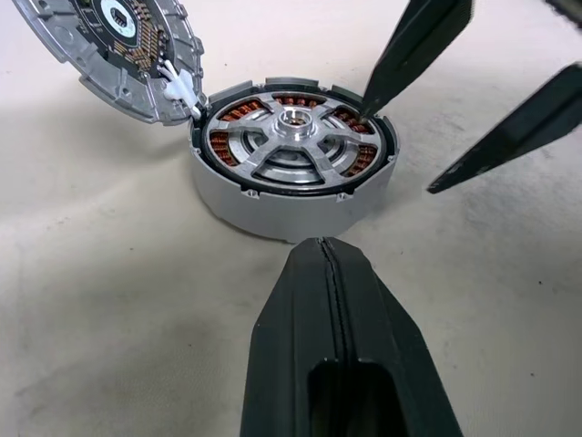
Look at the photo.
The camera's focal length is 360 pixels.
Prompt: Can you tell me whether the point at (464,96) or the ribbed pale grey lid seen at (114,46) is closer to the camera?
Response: the ribbed pale grey lid seen at (114,46)

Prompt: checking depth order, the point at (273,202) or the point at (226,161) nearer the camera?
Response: the point at (273,202)

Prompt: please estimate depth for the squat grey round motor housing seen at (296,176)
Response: 14.7 cm

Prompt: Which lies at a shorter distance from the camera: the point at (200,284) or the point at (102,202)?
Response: the point at (200,284)

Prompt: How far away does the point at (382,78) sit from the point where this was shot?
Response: 12.8 cm

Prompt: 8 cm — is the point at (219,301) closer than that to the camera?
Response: no

